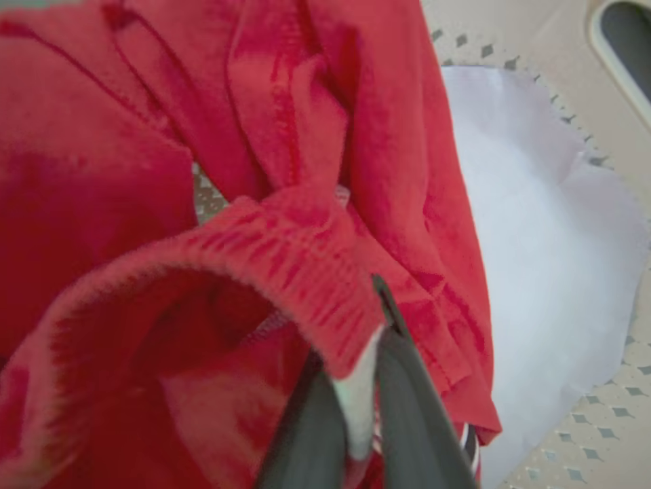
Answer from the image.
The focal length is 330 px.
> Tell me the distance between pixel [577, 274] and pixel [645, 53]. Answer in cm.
10.6 centimetres.
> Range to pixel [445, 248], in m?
0.134 metres.
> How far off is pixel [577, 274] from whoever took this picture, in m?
0.166 metres.
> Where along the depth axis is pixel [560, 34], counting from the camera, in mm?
124 millimetres.
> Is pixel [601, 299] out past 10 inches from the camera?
No.
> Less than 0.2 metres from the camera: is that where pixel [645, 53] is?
Yes.
